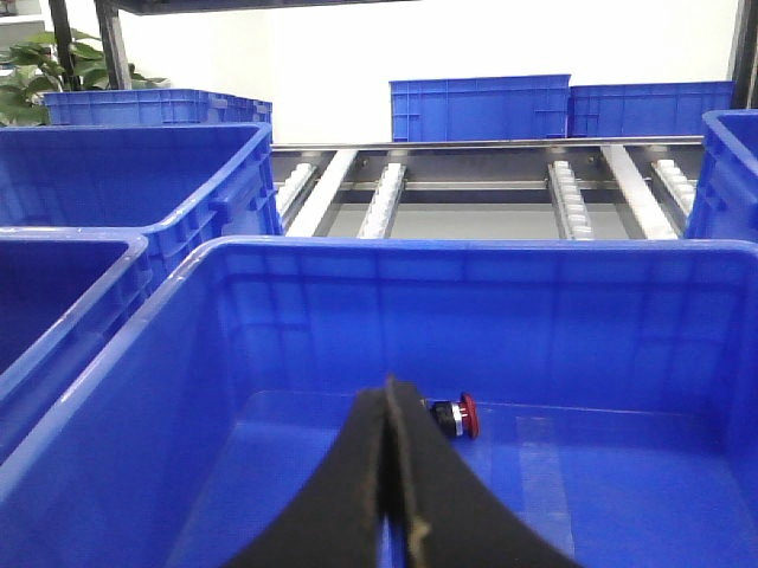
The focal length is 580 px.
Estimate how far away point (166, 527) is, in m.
0.406
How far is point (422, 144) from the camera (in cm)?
114.1
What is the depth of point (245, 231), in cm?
68.5
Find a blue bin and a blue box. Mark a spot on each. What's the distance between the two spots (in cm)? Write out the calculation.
Blue bin: at (604, 355), depth: about 47.8 cm
Blue box: at (490, 107), depth: about 145.2 cm
Difference in the image plane: about 48.5 cm
Depth difference = 145.2 - 47.8 = 97.4 cm
Total distance = sqrt(difference in the image plane^2 + depth difference^2) = sqrt(48.5^2 + 97.4^2) = 108.8 cm
